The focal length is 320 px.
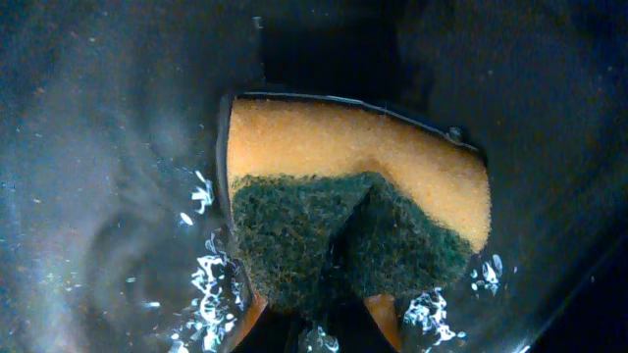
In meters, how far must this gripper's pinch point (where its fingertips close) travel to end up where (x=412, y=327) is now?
0.033

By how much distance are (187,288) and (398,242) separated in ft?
0.217

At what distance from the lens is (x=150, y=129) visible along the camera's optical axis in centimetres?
8.3

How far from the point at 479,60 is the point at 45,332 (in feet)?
0.501

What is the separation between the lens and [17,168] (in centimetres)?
8.5

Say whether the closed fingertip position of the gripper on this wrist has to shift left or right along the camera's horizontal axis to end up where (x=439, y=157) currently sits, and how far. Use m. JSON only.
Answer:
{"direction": "right", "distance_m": 0.029}

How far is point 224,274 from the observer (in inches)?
3.77

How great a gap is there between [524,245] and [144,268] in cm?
11.3

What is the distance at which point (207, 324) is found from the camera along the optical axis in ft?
0.333

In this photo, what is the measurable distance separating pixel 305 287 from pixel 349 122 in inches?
1.63

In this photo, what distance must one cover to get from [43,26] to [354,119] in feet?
0.249

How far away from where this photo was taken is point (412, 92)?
0.257ft

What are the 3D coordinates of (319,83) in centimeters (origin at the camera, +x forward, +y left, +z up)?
(7.8, -0.1, 2.3)

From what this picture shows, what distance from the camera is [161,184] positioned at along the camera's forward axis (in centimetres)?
8.8

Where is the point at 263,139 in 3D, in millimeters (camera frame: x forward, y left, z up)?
(72, 12, 9)

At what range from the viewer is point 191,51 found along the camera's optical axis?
76 millimetres

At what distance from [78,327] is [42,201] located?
0.146 feet

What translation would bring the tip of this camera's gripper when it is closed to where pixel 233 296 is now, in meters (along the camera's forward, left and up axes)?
(0.003, 0.025, -0.003)

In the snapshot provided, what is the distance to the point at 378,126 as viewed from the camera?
0.235 ft

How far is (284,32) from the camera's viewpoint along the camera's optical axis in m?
0.074

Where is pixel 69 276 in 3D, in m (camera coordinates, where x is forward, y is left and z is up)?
(0.097, 0.076, -0.030)
